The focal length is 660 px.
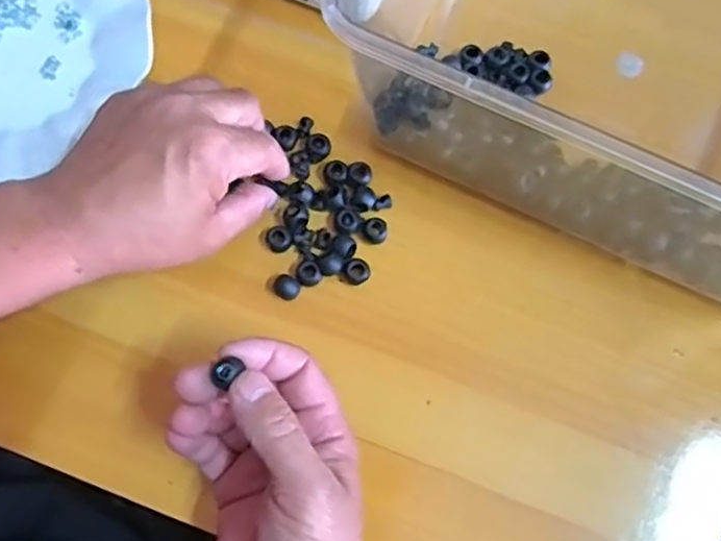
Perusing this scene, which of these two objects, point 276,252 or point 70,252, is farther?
point 276,252

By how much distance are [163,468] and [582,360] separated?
0.810ft

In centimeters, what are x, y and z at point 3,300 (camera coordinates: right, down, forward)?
(-16.3, 1.4, 30.1)

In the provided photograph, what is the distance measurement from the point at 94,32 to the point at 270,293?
0.666 ft

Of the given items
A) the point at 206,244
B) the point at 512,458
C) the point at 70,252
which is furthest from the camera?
the point at 512,458

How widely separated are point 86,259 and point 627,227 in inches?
11.02

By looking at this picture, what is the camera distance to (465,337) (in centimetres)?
39.0

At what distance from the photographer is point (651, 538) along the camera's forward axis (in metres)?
0.36

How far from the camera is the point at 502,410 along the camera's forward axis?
1.259 ft

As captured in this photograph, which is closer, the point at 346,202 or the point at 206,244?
the point at 206,244

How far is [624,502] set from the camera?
14.53 inches

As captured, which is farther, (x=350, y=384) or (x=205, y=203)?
(x=350, y=384)

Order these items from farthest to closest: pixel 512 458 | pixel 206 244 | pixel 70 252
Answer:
pixel 512 458
pixel 206 244
pixel 70 252

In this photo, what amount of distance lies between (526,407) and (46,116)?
1.105ft

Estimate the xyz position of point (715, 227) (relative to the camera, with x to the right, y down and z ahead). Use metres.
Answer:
(0.208, -0.025, 0.395)

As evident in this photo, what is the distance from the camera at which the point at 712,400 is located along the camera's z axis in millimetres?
376

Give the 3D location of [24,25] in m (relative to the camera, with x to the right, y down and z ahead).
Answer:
(-0.214, -0.156, 0.422)

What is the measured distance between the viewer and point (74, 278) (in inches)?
12.36

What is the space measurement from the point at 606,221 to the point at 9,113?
14.11 inches

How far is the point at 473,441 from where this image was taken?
0.38m

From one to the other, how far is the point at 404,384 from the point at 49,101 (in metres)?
0.28

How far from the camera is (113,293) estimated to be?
0.38 metres

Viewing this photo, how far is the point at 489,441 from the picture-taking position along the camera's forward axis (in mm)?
382
